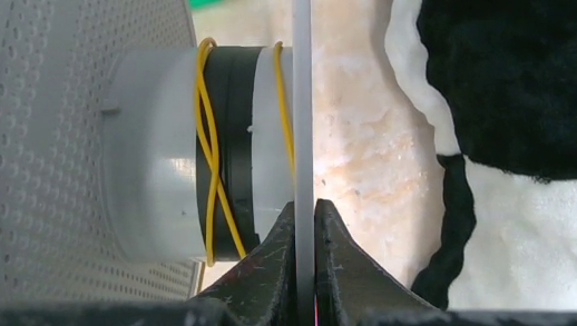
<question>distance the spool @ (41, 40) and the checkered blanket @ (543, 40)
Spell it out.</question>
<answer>Twenty-two centimetres.</answer>
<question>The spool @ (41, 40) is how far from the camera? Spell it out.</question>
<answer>Thirteen centimetres.</answer>
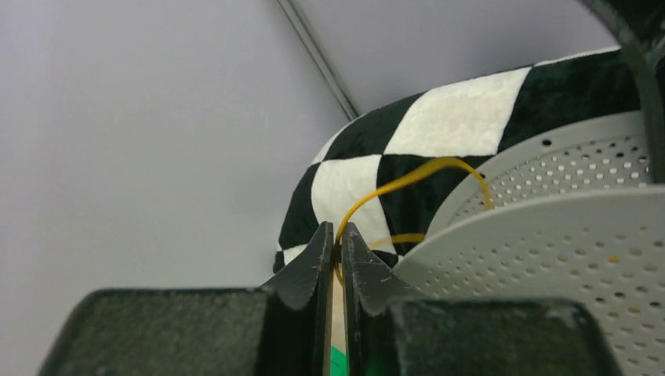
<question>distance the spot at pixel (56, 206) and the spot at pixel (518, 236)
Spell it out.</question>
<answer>Sixty-three centimetres.</answer>
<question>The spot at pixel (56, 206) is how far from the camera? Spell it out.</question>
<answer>Fifty-one centimetres.</answer>
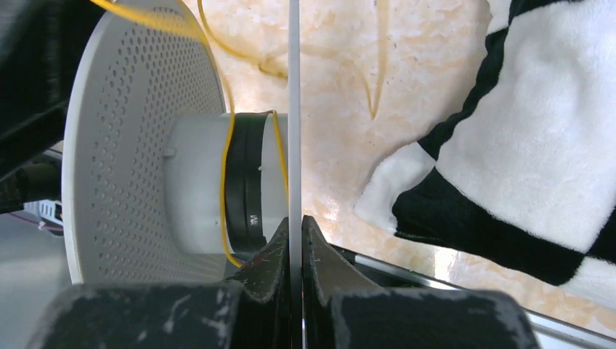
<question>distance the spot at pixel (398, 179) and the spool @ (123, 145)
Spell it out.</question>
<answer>Twenty-nine centimetres.</answer>
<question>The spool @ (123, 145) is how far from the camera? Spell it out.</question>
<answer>Eleven centimetres.</answer>
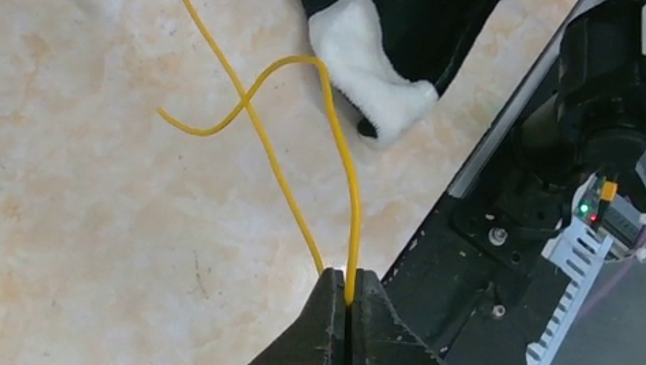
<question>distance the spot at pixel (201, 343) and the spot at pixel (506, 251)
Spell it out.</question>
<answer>Twenty-two centimetres.</answer>
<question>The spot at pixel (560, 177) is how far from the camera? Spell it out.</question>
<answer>Forty-one centimetres.</answer>
